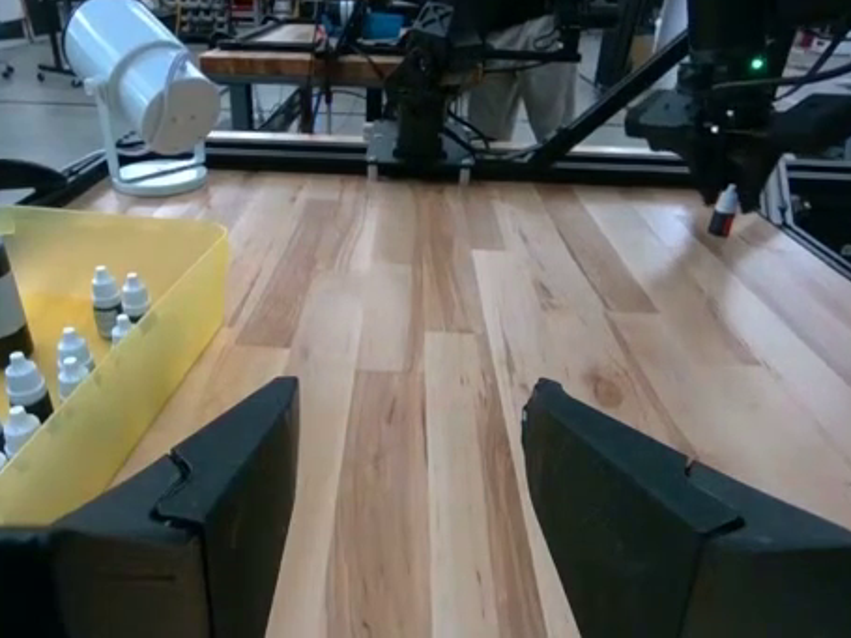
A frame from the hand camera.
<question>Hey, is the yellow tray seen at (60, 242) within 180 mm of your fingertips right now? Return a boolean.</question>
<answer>False</answer>
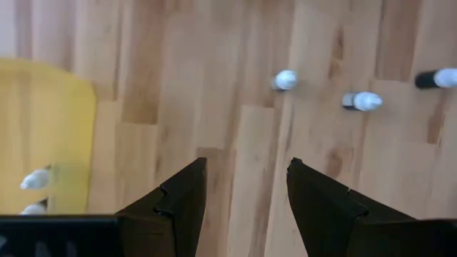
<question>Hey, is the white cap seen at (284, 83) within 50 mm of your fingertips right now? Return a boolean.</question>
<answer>False</answer>
